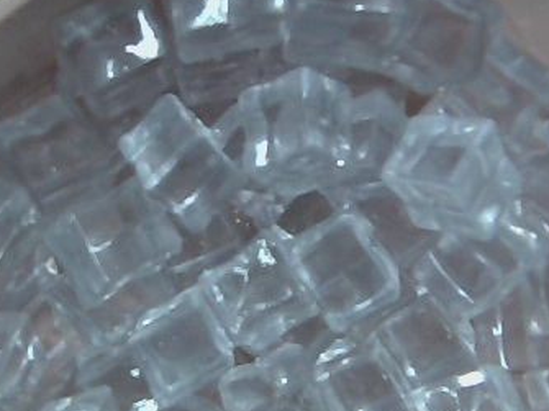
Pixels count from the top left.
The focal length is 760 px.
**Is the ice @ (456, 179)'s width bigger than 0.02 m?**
Yes

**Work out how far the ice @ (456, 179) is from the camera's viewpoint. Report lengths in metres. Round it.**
0.17 m

